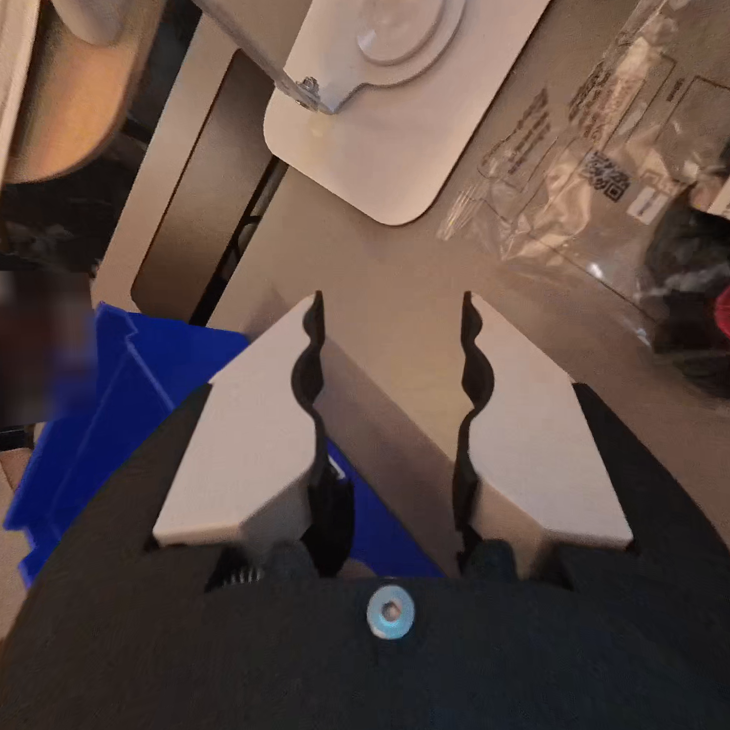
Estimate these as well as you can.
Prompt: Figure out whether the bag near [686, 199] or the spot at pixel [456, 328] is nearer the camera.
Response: It looks like the bag near [686, 199] is nearer.

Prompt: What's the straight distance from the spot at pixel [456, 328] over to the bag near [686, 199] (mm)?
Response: About 124 mm, straight-line.

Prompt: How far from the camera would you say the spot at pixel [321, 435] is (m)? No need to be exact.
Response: That's 0.08 m.

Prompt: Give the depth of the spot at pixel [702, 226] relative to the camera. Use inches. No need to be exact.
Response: I'd estimate 6 in.

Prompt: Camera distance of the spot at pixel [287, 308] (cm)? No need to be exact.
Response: About 30 cm.

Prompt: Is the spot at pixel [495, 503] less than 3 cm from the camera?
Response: no

